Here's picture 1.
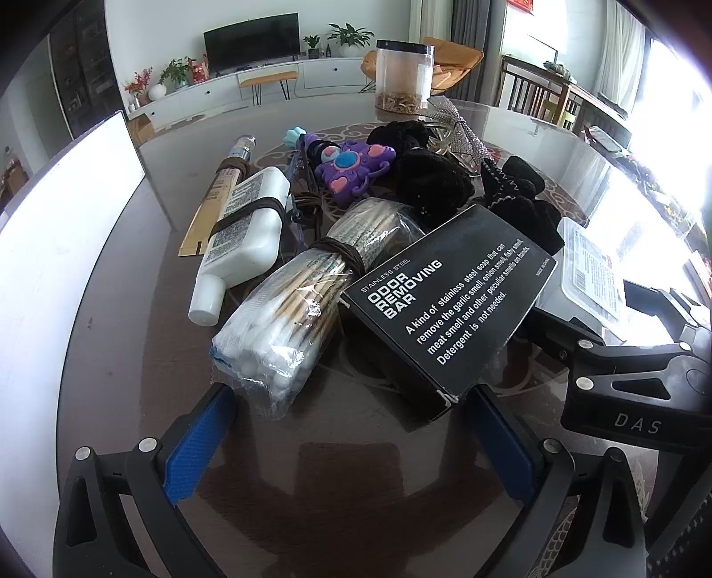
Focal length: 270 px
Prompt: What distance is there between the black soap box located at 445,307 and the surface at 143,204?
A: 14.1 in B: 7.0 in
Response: A

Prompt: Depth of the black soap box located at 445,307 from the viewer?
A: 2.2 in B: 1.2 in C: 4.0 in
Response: C

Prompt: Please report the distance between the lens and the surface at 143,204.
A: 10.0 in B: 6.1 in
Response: A

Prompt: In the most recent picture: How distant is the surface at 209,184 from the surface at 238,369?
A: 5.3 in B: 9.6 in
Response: B

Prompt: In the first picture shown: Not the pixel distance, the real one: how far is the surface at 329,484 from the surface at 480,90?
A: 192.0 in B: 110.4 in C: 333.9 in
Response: B

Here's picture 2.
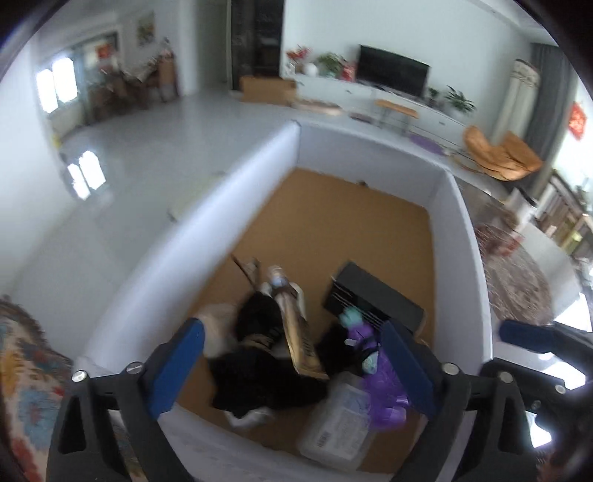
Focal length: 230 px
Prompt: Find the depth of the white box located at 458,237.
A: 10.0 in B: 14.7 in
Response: A

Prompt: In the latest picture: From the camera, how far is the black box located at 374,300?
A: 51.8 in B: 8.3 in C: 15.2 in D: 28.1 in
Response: B

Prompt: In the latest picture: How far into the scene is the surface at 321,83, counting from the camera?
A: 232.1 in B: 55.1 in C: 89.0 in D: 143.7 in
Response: C

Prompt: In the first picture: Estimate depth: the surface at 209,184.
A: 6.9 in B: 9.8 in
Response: B

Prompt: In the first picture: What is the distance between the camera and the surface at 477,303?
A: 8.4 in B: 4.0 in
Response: B

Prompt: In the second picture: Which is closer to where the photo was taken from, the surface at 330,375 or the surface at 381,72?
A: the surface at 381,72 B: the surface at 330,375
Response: B

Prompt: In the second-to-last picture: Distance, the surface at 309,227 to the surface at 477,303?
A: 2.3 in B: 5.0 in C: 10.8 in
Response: B

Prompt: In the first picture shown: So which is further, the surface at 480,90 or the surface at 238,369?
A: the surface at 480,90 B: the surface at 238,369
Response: A

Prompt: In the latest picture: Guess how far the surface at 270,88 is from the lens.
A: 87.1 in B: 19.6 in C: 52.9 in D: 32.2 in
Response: A

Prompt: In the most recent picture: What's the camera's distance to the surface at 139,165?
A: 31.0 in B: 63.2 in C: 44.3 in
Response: B

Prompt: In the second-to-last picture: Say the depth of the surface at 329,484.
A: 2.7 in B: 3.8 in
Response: B

